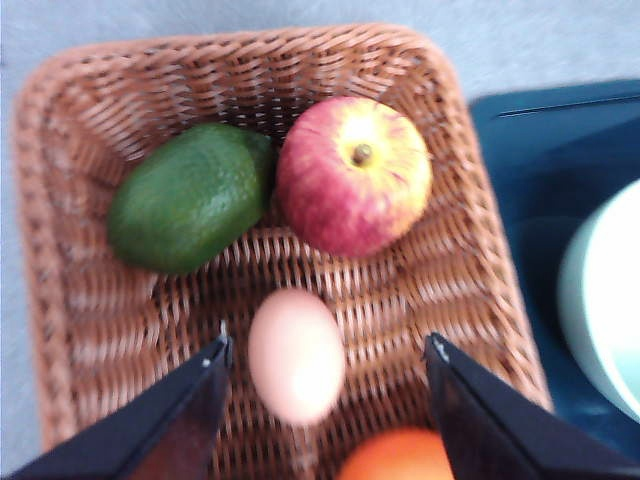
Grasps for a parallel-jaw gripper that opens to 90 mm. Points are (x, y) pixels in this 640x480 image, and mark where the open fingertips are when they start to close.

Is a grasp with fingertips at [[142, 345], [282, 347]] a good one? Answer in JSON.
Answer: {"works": false, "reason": "finger_hits_object"}

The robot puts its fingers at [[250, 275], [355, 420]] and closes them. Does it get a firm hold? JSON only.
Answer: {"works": true}

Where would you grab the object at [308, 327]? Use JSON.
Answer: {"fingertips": [[226, 359], [356, 349]]}

